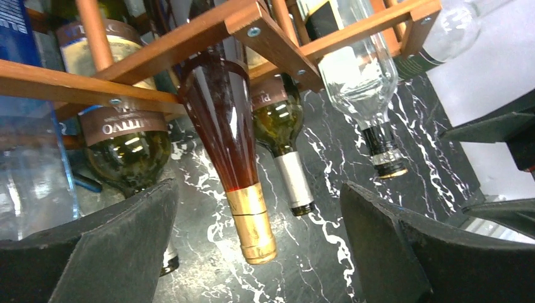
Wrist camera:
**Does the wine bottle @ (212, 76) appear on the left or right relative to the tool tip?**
left

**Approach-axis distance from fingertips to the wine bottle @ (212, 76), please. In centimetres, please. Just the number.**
9.3

